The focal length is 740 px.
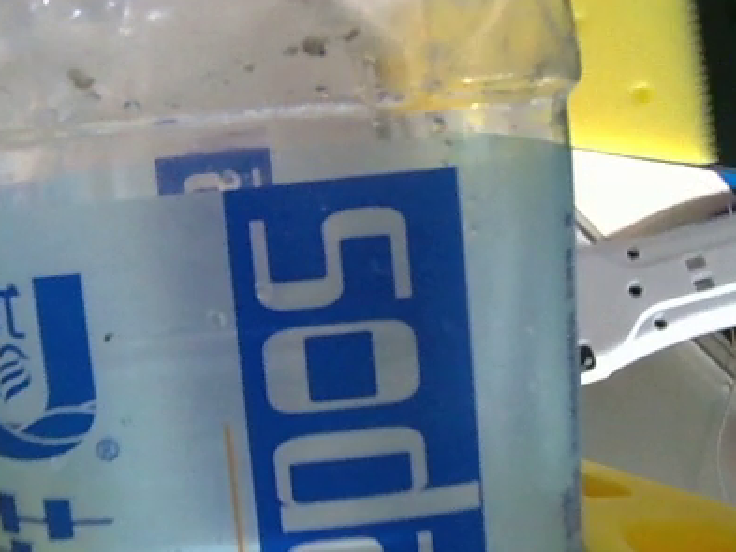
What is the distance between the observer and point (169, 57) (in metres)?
0.059

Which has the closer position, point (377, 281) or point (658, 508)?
point (377, 281)

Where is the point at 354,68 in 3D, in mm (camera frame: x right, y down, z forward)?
(-1, -17, 59)

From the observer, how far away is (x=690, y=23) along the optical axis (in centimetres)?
13.0

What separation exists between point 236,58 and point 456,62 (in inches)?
0.73

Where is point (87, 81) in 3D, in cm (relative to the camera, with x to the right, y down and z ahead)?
(-2.4, -1.6, 5.9)

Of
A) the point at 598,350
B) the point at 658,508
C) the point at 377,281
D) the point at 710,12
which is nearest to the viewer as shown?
the point at 377,281

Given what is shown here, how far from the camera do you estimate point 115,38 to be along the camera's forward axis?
0.060 metres

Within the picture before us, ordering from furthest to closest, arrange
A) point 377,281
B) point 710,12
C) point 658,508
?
point 710,12 → point 658,508 → point 377,281

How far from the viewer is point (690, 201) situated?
696mm

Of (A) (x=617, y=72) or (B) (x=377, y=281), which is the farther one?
(A) (x=617, y=72)

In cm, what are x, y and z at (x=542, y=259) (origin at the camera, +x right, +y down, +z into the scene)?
(1.5, -0.2, 6.4)

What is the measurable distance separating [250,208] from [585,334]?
32.3 centimetres

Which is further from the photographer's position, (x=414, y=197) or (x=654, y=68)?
(x=654, y=68)

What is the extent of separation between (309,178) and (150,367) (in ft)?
0.062

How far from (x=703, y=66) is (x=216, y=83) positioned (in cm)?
10.6

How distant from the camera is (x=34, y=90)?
5.9cm

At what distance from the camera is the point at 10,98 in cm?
6.0

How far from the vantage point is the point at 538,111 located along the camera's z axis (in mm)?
65

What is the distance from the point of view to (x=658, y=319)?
357 mm

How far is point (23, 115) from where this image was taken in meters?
0.059

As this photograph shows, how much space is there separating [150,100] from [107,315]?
1.8cm

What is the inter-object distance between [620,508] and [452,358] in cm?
3.1
